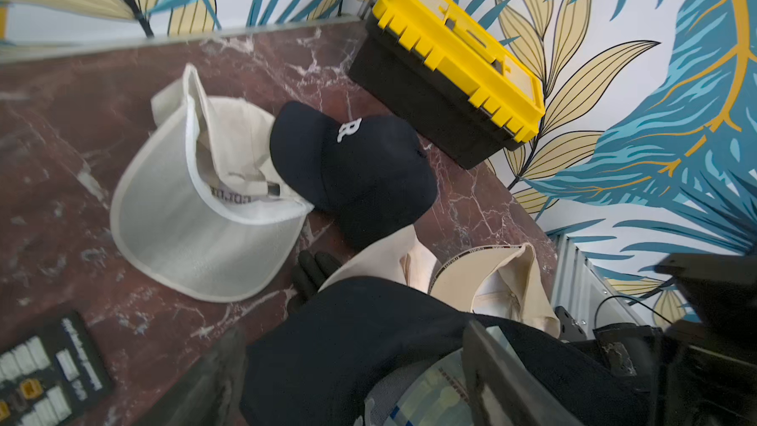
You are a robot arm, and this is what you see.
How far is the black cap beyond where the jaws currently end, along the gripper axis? Roughly 26.4 cm.
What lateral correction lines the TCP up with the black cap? 0.6 cm to the right, more or less.
